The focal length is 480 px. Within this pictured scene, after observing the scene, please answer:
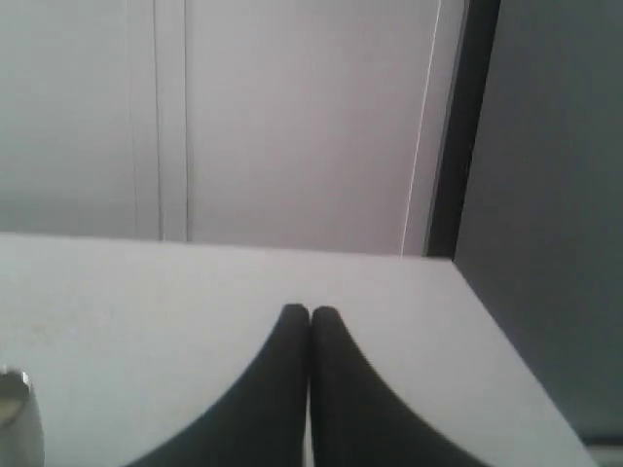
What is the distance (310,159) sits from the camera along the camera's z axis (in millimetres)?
1065

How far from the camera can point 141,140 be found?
3.466 ft

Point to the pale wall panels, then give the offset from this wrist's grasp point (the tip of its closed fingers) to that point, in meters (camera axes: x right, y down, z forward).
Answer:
(292, 117), offset (-0.041, -0.241, 0.911)

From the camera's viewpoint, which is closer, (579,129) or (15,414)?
(15,414)

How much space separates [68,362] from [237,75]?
0.68m

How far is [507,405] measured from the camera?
0.45m

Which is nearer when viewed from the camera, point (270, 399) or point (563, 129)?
point (270, 399)

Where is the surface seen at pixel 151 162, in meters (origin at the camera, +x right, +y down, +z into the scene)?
(-0.355, -0.113, 1.074)

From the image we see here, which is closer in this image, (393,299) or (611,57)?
(611,57)

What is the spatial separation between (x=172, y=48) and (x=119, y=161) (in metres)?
0.28

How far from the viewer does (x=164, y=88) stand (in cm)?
101.4

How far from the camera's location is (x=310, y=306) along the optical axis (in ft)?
2.02

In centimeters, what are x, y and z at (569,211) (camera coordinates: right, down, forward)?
(31.8, -0.3, 59.5)

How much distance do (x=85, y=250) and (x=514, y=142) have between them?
69.6 centimetres

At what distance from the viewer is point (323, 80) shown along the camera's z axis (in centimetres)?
100.7

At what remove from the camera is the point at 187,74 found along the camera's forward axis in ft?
3.30

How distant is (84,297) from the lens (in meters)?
0.63

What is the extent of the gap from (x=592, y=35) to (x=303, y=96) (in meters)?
0.57
